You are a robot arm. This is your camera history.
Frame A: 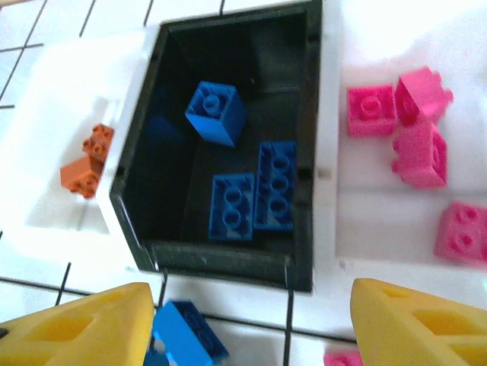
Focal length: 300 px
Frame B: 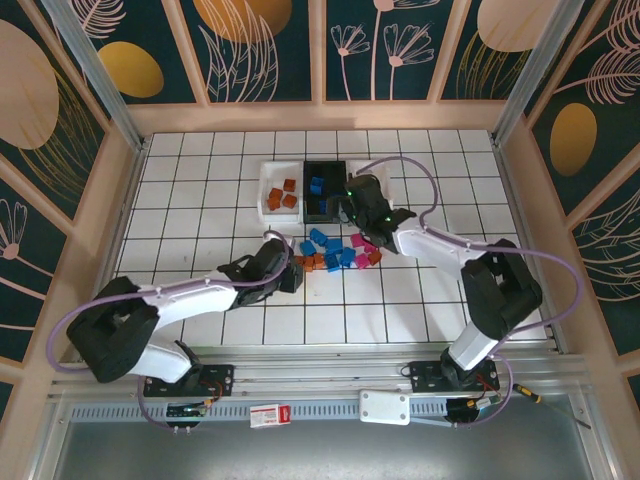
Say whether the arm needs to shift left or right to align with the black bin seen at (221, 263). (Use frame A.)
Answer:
Relative to the end effector, the black bin seen at (221, 263) falls on the left.
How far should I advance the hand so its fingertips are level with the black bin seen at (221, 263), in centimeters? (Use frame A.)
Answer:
Along the gripper's pointing direction, the black bin seen at (221, 263) lies ahead of the fingertips by 7.9 cm.
